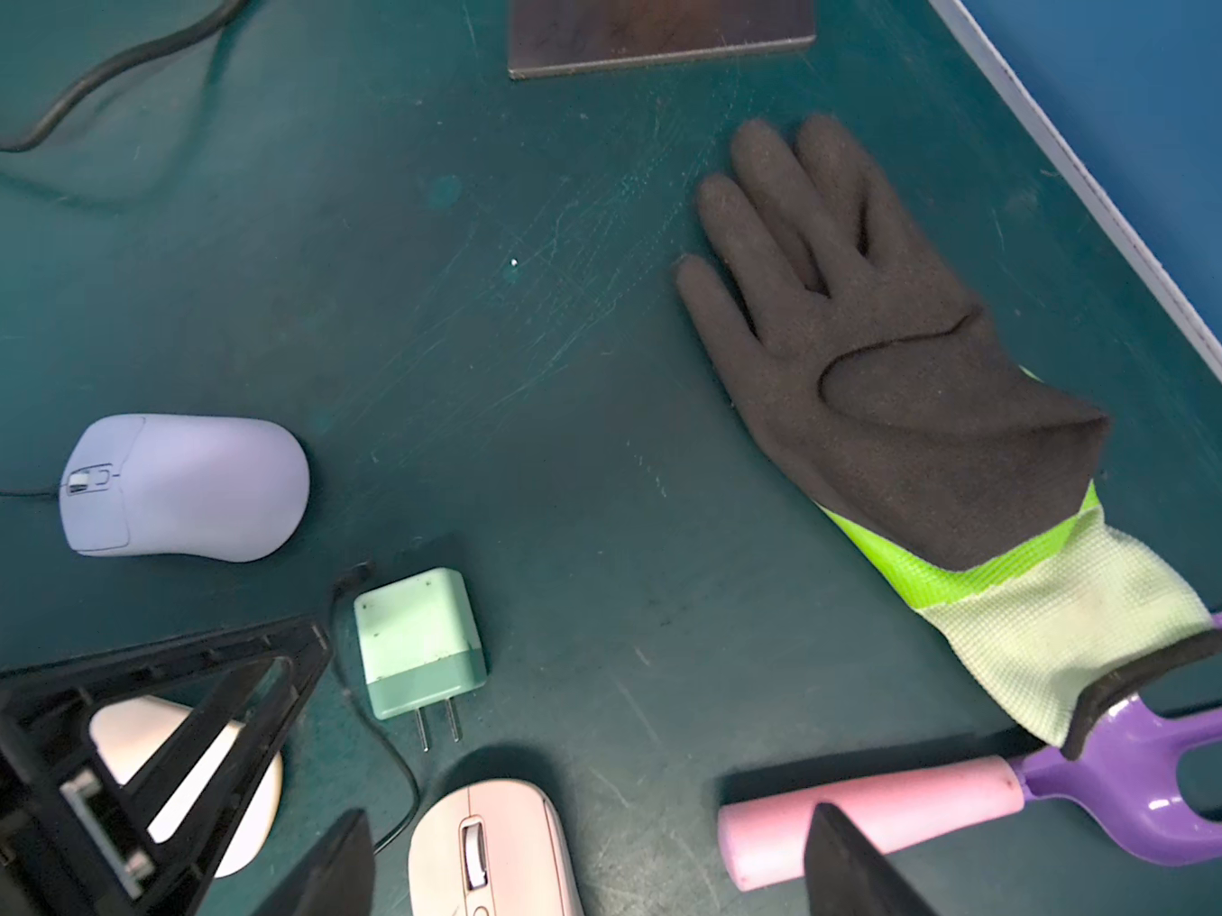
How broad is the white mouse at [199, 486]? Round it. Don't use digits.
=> two inches
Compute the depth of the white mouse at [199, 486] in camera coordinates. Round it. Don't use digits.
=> ten inches
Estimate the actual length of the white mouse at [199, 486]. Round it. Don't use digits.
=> four inches
